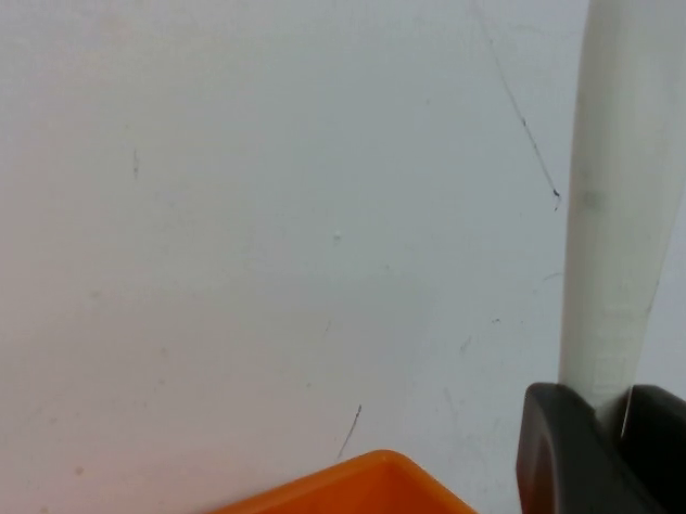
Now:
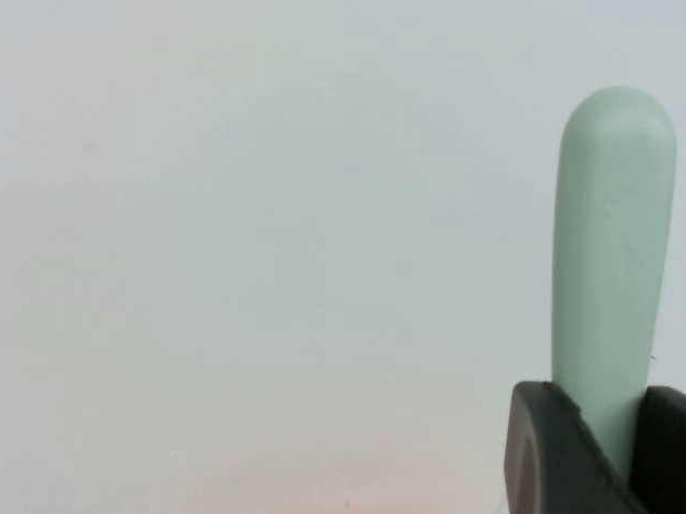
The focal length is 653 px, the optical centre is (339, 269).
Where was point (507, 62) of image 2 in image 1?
out of view
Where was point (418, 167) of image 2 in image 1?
out of view
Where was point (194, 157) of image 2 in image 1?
out of view
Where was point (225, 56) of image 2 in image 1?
out of view
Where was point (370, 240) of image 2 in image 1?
out of view
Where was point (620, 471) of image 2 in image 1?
on the gripper
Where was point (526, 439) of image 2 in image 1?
on the gripper
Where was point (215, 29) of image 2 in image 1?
out of view
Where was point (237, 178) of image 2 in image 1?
out of view
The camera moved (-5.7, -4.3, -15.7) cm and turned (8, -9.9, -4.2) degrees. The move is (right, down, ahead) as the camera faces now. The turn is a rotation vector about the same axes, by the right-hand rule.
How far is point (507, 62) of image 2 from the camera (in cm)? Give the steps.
Same point in image 1: out of view, so can't triangulate
Depth by eye ~ 33.9 cm
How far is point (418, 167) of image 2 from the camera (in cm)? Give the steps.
Same point in image 1: out of view, so can't triangulate
Depth by eye ~ 33.7 cm
